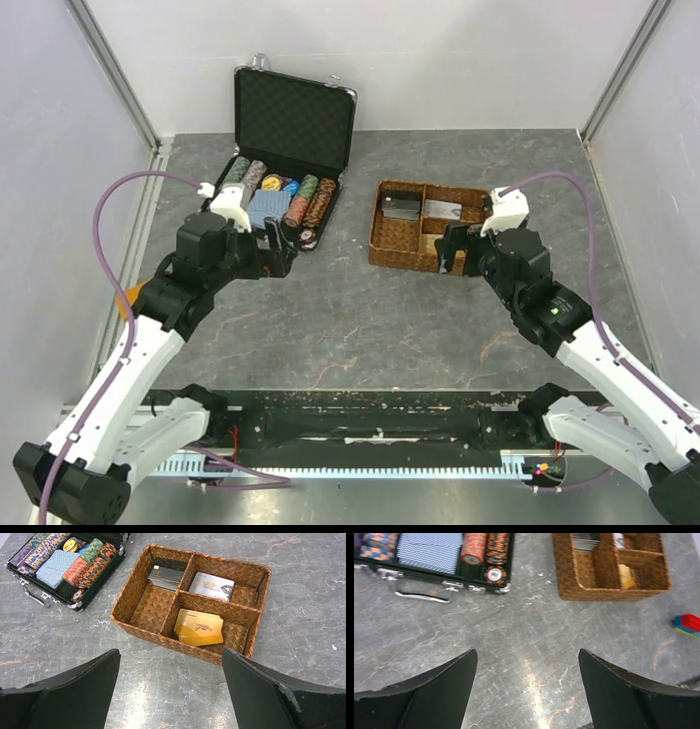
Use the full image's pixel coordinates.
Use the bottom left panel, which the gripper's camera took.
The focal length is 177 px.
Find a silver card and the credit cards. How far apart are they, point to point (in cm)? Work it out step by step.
Silver card: at (212, 586), depth ≈ 38.3 cm
Credit cards: at (199, 628), depth ≈ 35.5 cm
Gap in the image plane ≈ 9.6 cm
Depth gap = 38.3 - 35.5 = 2.8 cm
Distance = √(gap in the image plane² + depth gap²) = √(9.6² + 2.8²) = 10.0 cm
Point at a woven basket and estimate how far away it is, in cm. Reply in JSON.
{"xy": [196, 648], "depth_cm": 28.6}
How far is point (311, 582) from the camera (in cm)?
37.6
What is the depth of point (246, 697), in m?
0.102
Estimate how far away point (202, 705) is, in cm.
32.6
